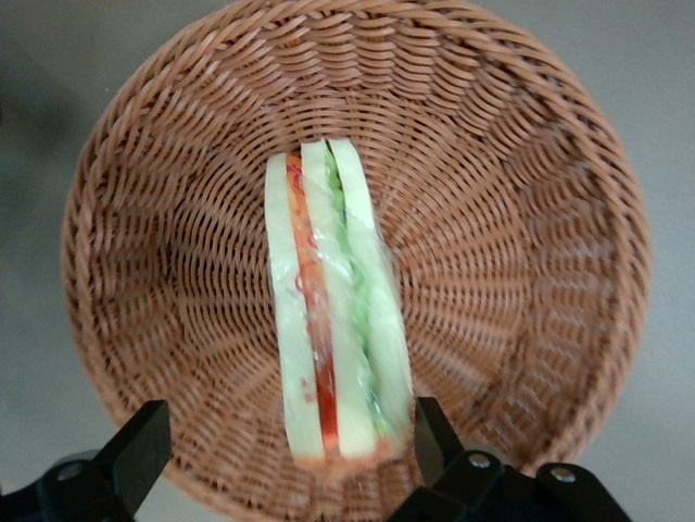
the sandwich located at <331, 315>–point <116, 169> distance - 14 cm
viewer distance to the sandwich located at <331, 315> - 16 cm
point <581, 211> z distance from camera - 21 cm
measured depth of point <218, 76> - 21 cm
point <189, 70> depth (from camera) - 20 cm
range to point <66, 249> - 22 cm
